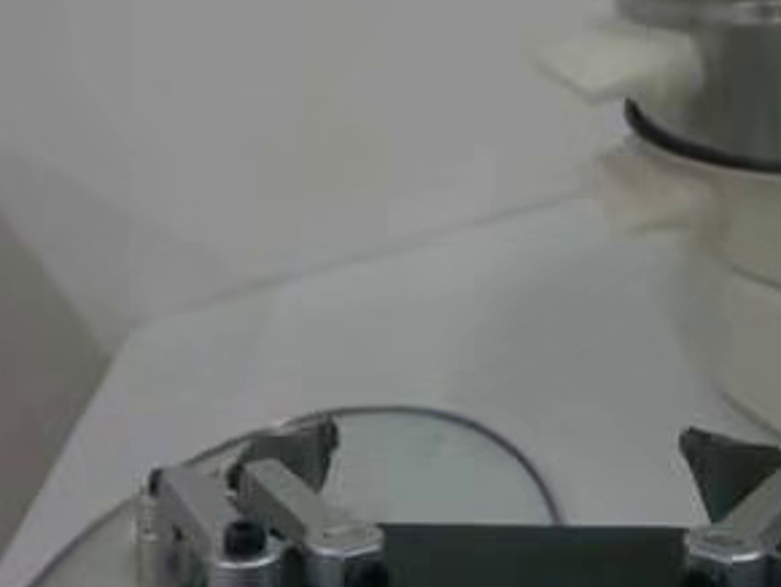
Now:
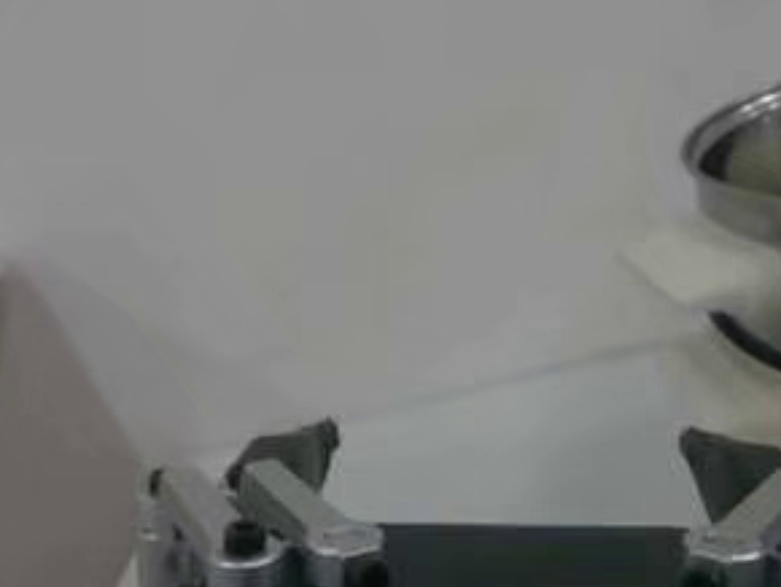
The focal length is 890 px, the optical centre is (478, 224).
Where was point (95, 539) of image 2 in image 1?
[47, 410]
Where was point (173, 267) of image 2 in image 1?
[103, 130]
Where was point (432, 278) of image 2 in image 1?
[368, 131]
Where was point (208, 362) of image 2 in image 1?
[147, 226]
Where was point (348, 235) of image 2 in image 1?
[280, 89]
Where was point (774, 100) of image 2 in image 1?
out of view
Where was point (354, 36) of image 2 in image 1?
out of view
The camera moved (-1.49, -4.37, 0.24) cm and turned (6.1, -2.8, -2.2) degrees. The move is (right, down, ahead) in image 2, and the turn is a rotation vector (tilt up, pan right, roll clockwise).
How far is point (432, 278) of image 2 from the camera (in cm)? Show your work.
In image 1: (368, 131)
Lens distortion: small
With the camera's turn undone = (368, 131) rotated by (-6.1, 2.8, 2.2) degrees = (414, 223)
Disparity in y = 223 - 278 = -55 px
Pixels from centre = 223 - 224 = -1 px
Depth = (focal length * move down - pixels from centre * move ahead) / disparity = (890 * (-4.37) - (-1) * 0.24) / (-55) = (-3889.3 - (-0.24)) / (-55) = -3889.06 / (-55) = 70.7 cm
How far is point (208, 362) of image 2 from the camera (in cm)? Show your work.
In image 1: (147, 226)
Lens distortion: small
With the camera's turn undone = (147, 226) rotated by (-6.1, 2.8, 2.2) degrees = (192, 309)
Disparity in y = 309 - 362 = -53 px
Pixels from centre = 309 - 224 = 85 px
Depth = (focal length * move down - pixels from centre * move ahead) / disparity = (890 * (-4.37) - 85 * 0.24) / (-53) = (-3889.3 - 20.4) / (-53) = -3909.7 / (-53) = 73.8 cm
